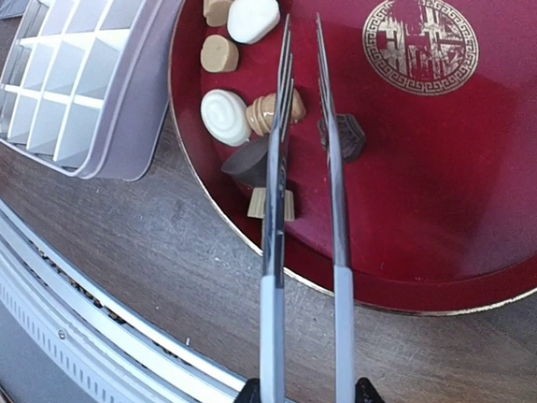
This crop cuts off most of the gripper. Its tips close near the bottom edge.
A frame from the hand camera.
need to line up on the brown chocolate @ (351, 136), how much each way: Right by 0.9 inches, then up by 2.5 inches
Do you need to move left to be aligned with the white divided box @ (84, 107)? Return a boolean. True
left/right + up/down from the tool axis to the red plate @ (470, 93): Right by 3.6 inches, then up by 3.6 inches
